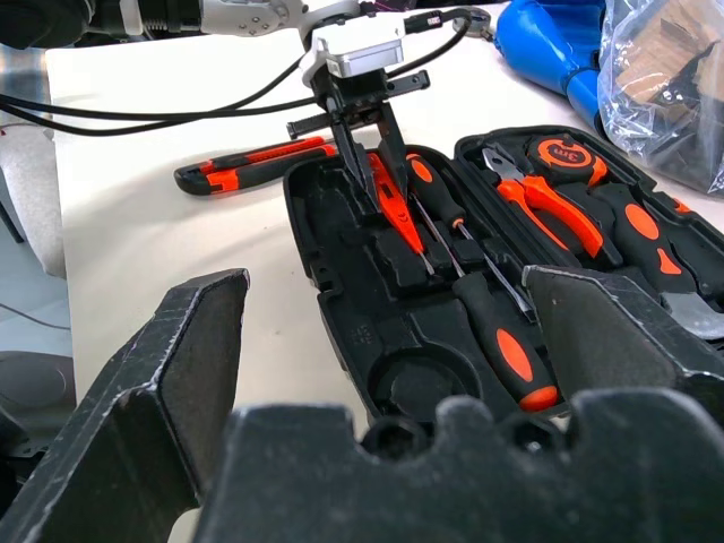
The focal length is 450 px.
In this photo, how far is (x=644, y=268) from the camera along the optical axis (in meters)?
0.29

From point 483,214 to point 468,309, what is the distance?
9.2 centimetres

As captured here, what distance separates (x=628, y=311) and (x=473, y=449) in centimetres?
3.7

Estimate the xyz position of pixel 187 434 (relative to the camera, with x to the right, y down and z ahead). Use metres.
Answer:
(-0.024, 0.023, 0.062)

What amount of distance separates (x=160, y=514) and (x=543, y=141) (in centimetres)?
41.5

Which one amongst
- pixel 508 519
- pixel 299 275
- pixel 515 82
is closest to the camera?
pixel 508 519

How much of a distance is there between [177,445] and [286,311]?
8.59 inches

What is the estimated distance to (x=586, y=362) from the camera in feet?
0.26

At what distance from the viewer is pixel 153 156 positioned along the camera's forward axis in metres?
0.39

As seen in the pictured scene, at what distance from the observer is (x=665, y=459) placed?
0.143 ft

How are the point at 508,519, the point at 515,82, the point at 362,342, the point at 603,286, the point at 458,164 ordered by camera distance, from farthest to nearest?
the point at 515,82 > the point at 458,164 > the point at 362,342 > the point at 603,286 > the point at 508,519

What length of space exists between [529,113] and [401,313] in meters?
0.34

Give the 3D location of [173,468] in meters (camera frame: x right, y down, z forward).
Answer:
(-0.026, 0.028, 0.062)

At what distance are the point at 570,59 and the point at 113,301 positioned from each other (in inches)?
19.60

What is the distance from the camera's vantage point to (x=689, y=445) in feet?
0.15

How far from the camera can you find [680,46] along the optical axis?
14.61 inches

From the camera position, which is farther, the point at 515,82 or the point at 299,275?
the point at 515,82

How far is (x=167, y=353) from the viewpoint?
0.06 metres

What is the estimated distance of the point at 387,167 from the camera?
330 millimetres

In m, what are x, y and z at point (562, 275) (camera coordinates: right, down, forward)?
(0.039, 0.001, 0.084)

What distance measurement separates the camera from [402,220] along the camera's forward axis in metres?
0.31

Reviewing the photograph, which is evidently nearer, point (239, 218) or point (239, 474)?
point (239, 474)

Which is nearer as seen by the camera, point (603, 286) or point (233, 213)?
point (603, 286)
